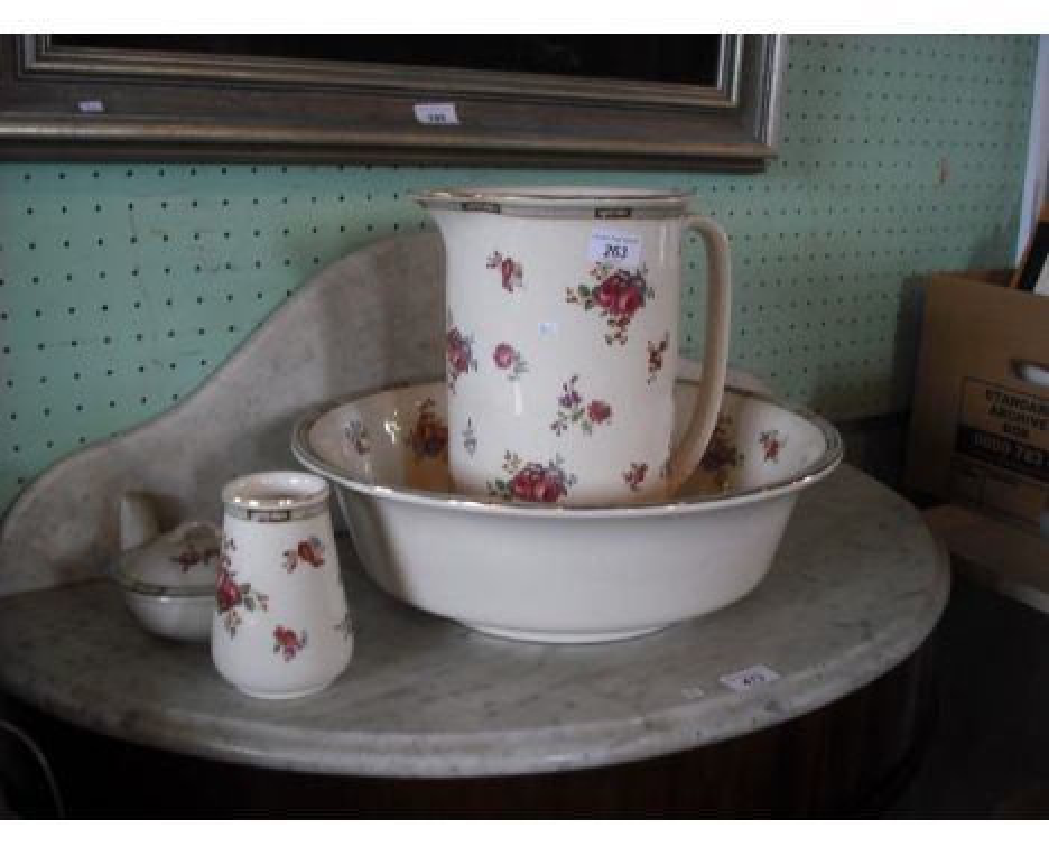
Report the depth value at the spot at [411, 404]. Measure in meters.

1.60

How distant is the small ceramic shaker at [279, 588] from the ceramic jug at [574, 341]? Measure in meters.

0.29

does the jug handle sit further than 0.6 metres away from the lens
True or false?

True

